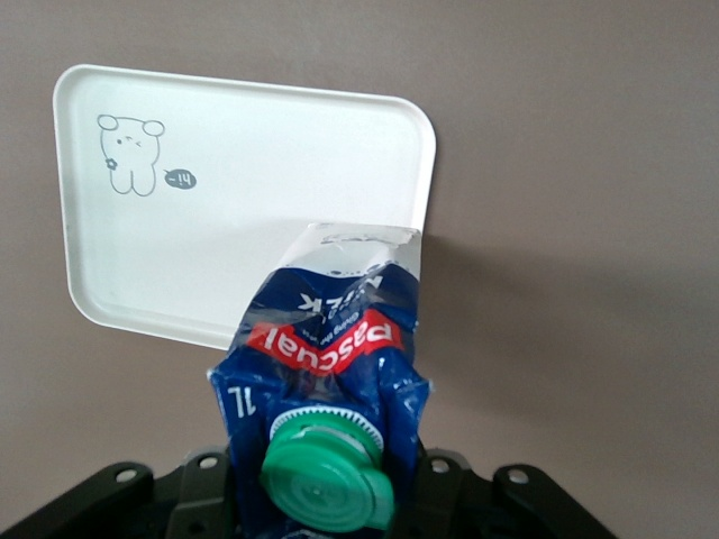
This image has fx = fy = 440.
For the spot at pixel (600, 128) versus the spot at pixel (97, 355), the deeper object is the spot at pixel (97, 355).
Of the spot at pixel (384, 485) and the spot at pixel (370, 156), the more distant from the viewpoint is the spot at pixel (370, 156).
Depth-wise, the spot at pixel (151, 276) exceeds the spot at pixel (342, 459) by 0.290 m.
